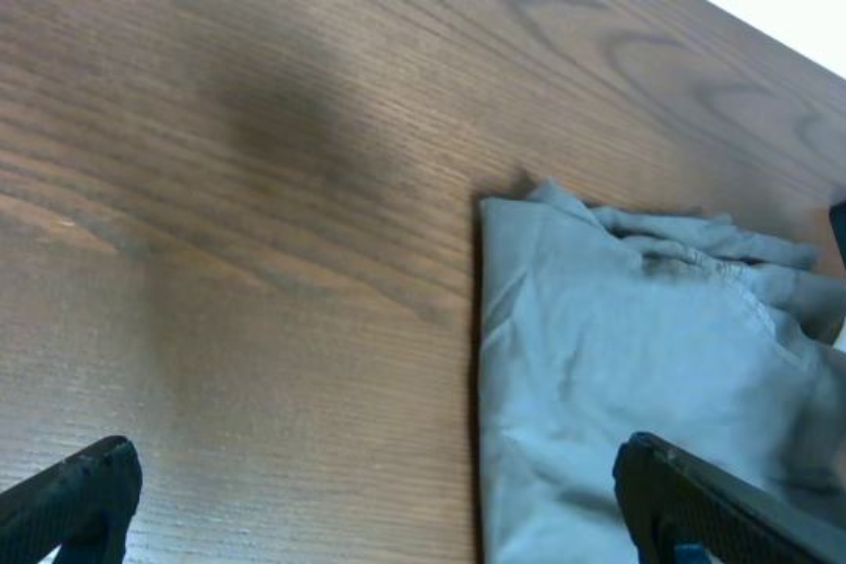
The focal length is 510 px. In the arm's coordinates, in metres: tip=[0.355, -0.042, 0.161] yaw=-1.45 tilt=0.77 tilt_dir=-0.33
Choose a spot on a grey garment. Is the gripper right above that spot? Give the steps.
Grey garment: at (660, 314)
Going straight down, the gripper lands at: (239, 420)
Error right in the picture ≈ 0.272 m
Error up in the picture ≈ 0.069 m
Picture right, in the arm's axes = (cos(yaw), sin(yaw)) = (cos(-1.45), sin(-1.45)) = (0.121, -0.993)
Picture up, in the arm's axes = (-sin(yaw), cos(yaw)) = (0.993, 0.121)
Move = error right * picture right + error up * picture up = 0.272 * (0.121, -0.993) + 0.069 * (0.993, 0.121) = (0.101, -0.262) m
Target = tip + move = (0.355, -0.042) + (0.101, -0.262) = (0.456, -0.304) m
Distance to move = sqrt(0.101^2 + (-0.262)^2) = 0.281 m
Lined up (within 0.02 m)? 0.281 >= 0.02, so no
